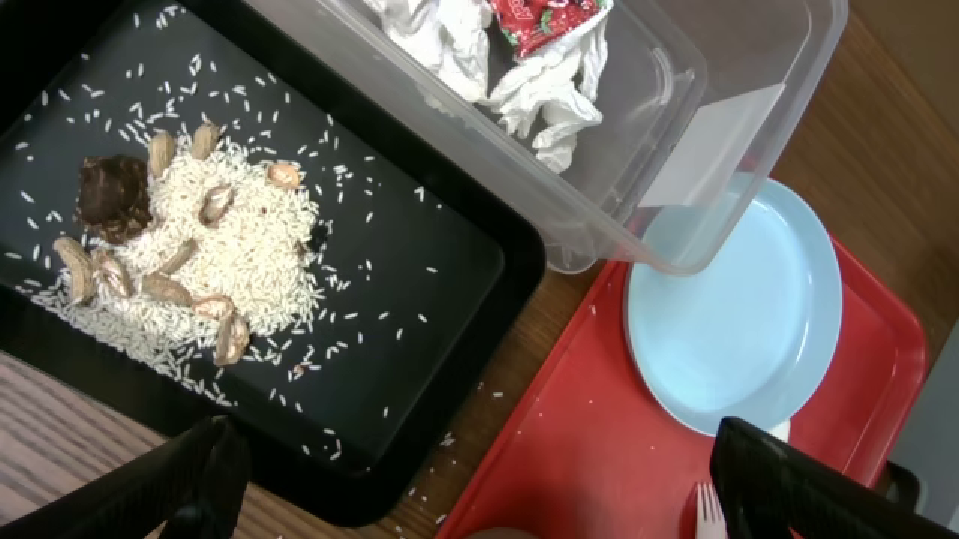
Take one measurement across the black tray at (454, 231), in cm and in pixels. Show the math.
Real size ≈ 19.2 cm
Opposite edges: (124, 412), (313, 59)
Size in pixels = √((313 − 124)² + (412 − 59)²) = 400 px
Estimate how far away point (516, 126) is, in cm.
27.8
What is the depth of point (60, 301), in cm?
24.1
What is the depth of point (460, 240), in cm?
29.8
